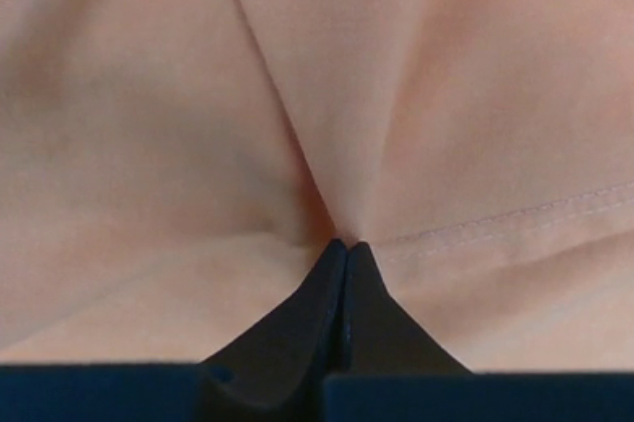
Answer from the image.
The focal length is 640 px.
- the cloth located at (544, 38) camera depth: 14.9 centimetres.
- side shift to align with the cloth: 4.6 centimetres to the right.
